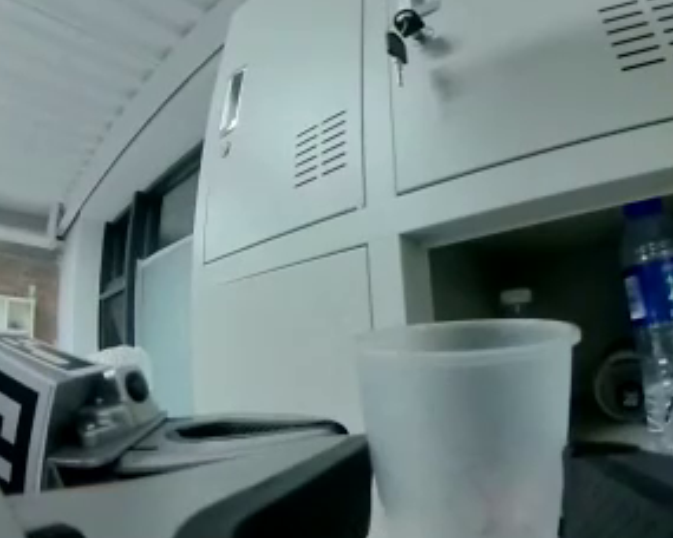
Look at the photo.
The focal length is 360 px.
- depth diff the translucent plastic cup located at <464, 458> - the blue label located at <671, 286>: -11 cm
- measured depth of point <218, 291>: 42 cm
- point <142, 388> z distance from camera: 20 cm
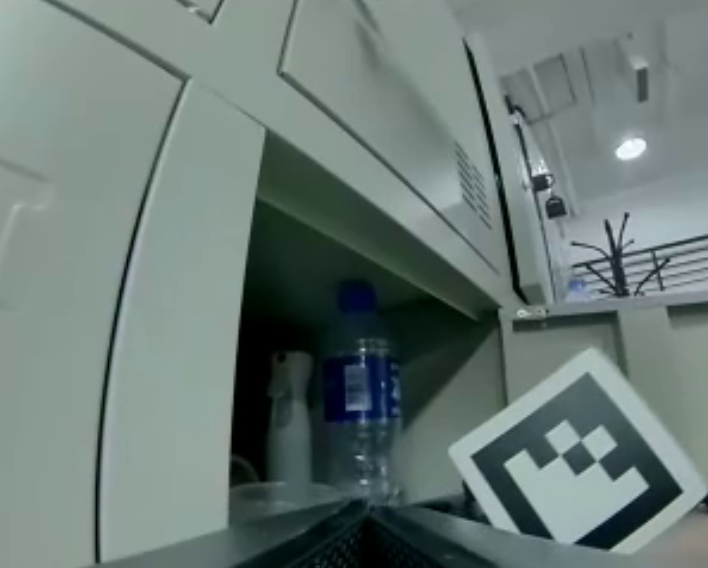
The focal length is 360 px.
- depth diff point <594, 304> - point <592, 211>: -459 cm
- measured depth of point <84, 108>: 7 cm
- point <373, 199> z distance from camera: 16 cm
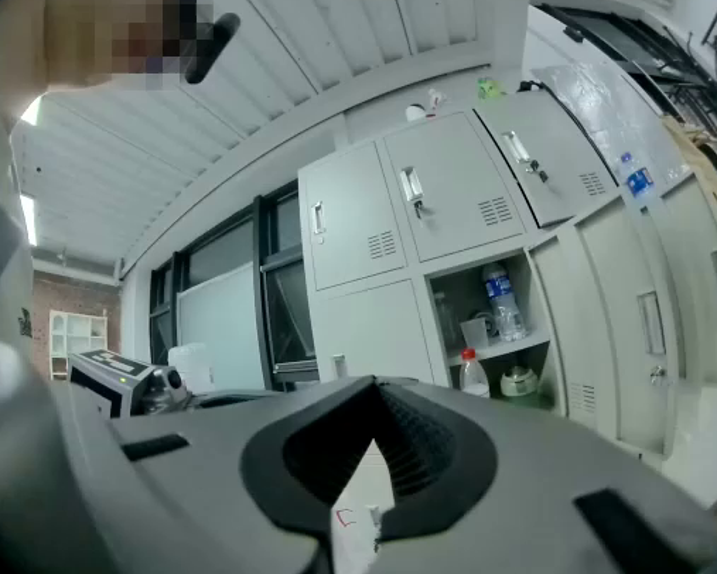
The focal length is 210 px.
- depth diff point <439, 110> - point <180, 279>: -181 cm
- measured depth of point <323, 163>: 63 cm
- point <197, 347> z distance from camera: 113 cm
